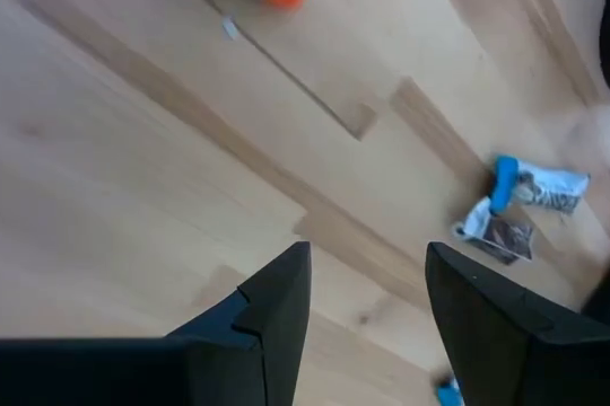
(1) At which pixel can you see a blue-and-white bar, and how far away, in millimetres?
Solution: (x=549, y=187), 238 mm
